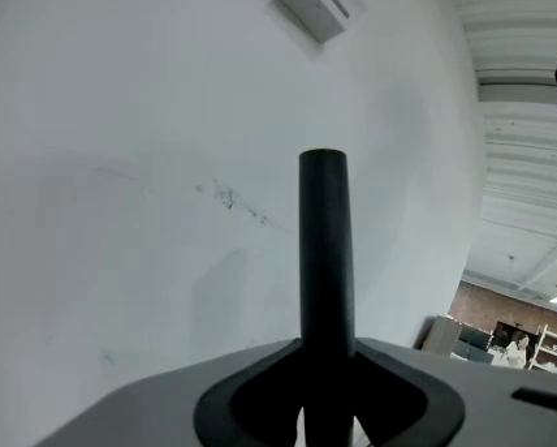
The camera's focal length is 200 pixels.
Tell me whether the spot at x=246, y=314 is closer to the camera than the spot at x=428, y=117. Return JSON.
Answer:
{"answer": true}
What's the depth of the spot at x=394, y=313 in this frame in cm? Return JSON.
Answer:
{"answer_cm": 46.0}
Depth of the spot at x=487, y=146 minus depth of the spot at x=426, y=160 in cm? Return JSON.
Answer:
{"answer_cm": 79.2}
